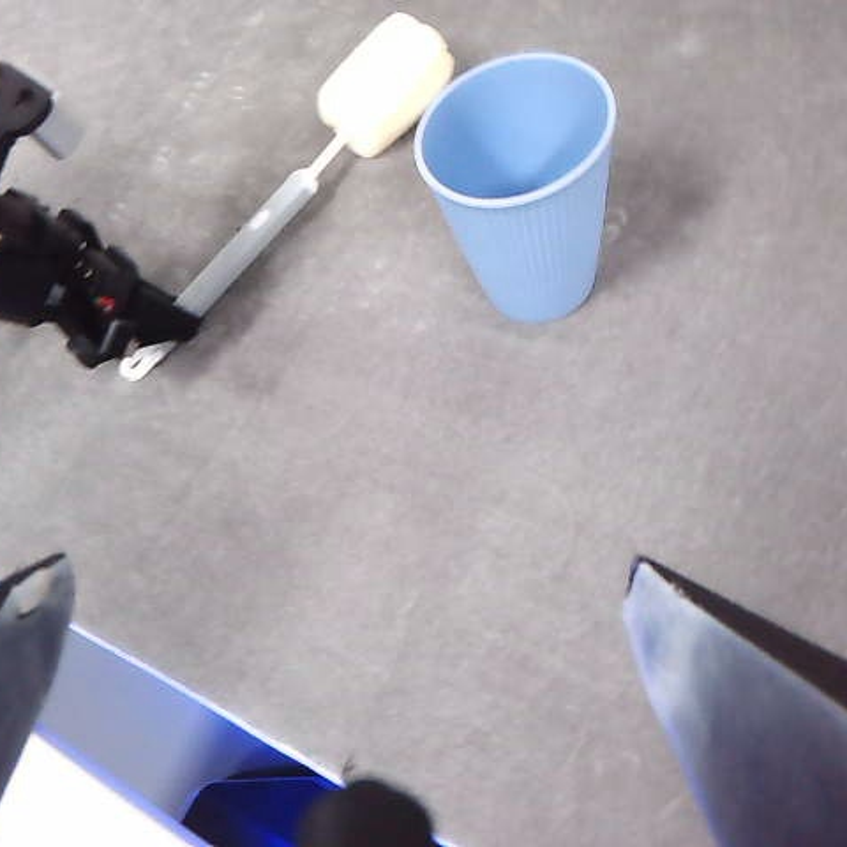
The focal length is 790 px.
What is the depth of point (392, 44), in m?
0.479
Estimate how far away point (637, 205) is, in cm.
41.6
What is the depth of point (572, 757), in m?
0.311
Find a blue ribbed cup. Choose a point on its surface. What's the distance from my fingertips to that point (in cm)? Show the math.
Where the fingertips would meet: at (353, 574), depth ≈ 13.4 cm
Blue ribbed cup: at (514, 140), depth ≈ 37.4 cm
Forward = object depth - fingertip depth = 37.4 - 13.4 = 24.0 cm
Right of the fingertips ≈ 7.5 cm
Down from the fingertips ≈ -15.8 cm
Distance = √(forward² + right² + down²) = √(24.0² + 7.5² + (-15.8)²) = 29.7 cm
